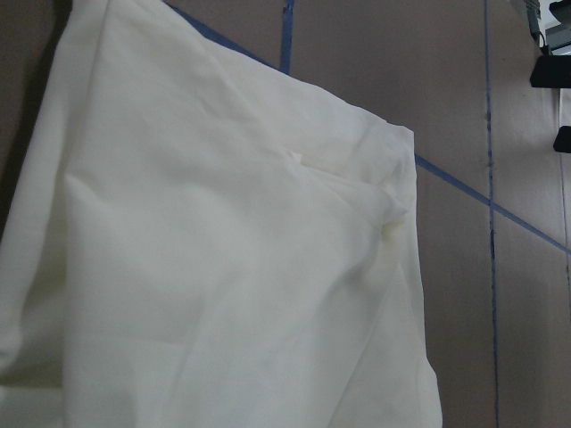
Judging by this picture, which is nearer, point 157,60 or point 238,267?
point 157,60

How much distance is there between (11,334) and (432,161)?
0.410 metres

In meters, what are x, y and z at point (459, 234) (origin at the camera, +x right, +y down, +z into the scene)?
(0.203, 0.022, 0.483)

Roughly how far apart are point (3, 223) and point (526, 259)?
0.694 meters

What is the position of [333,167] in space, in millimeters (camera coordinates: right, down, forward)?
(36, -38, 317)

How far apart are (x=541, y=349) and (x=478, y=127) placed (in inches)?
15.00

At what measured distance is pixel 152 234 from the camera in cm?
20.0

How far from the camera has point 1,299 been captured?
161 millimetres

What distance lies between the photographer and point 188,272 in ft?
0.686

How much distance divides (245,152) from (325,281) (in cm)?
10.2

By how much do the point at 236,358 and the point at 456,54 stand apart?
48.7 cm

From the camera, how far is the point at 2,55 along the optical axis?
0.575 ft

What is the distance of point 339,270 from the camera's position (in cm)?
29.3

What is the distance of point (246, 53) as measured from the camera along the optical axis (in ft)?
0.902

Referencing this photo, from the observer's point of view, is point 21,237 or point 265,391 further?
point 265,391

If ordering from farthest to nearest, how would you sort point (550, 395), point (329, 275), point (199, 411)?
point (550, 395), point (329, 275), point (199, 411)

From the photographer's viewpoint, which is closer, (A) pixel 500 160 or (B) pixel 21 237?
(B) pixel 21 237

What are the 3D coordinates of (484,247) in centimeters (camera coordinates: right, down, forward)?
(25.4, 4.0, 53.2)

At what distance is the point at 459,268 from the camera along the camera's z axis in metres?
0.474

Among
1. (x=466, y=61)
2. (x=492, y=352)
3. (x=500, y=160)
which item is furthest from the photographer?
(x=500, y=160)

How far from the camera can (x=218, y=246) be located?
8.86 inches

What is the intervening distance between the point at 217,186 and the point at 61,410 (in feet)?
0.414

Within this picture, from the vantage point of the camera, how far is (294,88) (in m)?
0.292
